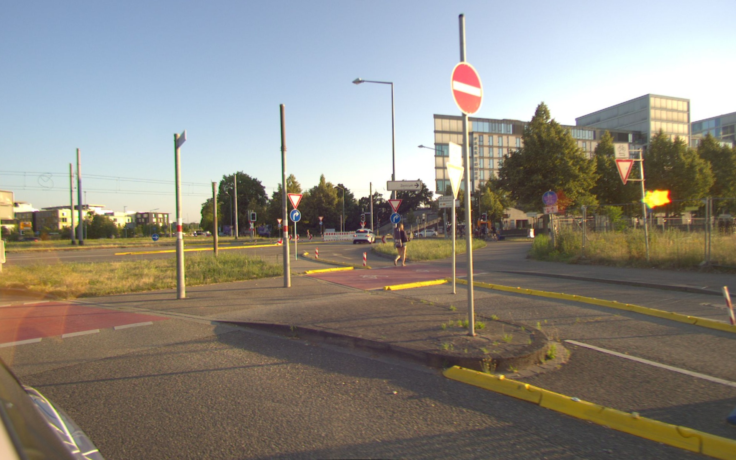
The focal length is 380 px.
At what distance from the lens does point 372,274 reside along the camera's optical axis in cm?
1238

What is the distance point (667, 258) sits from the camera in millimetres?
11370

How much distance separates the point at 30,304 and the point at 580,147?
47.7 metres

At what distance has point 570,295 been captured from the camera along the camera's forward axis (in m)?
7.51

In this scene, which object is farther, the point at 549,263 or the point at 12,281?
the point at 549,263

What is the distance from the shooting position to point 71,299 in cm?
893

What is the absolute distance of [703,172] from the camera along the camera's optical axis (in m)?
46.4

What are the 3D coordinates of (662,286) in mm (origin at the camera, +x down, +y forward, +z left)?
(1311, 8872, -6966)

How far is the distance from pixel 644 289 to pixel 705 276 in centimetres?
216

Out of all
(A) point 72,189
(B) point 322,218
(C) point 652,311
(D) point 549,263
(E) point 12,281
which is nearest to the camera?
(C) point 652,311

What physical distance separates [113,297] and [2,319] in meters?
2.15

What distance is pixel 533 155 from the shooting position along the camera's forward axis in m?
40.4

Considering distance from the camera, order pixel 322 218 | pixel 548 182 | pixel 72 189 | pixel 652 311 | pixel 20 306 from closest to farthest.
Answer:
pixel 652 311, pixel 20 306, pixel 548 182, pixel 72 189, pixel 322 218

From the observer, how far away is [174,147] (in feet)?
28.0

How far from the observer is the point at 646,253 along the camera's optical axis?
11959mm

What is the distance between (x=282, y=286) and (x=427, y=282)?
3.84 meters

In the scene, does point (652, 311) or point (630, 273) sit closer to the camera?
point (652, 311)

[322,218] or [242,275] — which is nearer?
[242,275]

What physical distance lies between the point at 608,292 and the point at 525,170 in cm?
3634

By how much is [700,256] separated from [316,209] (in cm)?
7004

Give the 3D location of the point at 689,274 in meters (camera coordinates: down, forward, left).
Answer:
(1.15, 9.88, -8.46)

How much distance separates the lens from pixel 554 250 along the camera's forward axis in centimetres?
1583

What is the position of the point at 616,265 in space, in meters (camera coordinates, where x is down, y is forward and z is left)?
(1.14, 12.27, -8.17)
